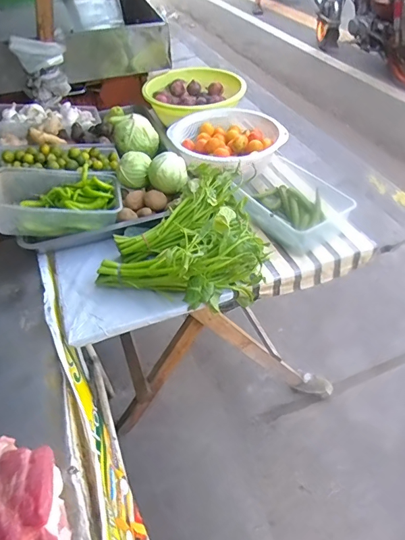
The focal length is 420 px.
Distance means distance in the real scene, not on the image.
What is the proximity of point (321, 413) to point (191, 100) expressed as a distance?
1086 millimetres

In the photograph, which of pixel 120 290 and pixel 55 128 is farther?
pixel 55 128

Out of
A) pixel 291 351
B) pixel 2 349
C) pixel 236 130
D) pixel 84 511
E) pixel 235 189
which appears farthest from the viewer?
pixel 291 351

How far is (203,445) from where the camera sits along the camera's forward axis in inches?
52.47

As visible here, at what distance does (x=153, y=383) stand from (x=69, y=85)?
2.888 feet

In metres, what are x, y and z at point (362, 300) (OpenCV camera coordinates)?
(0.637, 0.119, 1.681)

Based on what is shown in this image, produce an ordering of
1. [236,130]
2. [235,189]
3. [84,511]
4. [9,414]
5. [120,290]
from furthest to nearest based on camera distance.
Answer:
[236,130] > [235,189] > [120,290] > [9,414] > [84,511]

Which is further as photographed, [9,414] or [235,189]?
[235,189]

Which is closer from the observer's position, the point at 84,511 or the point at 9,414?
the point at 84,511

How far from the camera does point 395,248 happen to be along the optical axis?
75.98 inches

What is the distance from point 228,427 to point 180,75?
1.132 meters

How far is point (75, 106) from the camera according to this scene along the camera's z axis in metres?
1.227

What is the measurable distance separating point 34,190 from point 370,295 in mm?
1314

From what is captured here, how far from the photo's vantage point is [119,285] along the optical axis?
2.566 feet

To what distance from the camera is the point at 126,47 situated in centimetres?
133.1

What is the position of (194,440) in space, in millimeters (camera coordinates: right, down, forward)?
(-25, 542, 1345)

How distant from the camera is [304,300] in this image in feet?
5.602

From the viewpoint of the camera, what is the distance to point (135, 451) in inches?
50.81

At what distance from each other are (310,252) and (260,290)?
12.5 centimetres

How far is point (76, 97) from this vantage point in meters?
1.247

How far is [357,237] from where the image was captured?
88.0 cm

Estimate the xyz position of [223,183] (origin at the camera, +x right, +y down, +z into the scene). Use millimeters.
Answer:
(44, -185, 909)

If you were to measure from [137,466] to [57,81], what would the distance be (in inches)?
44.60
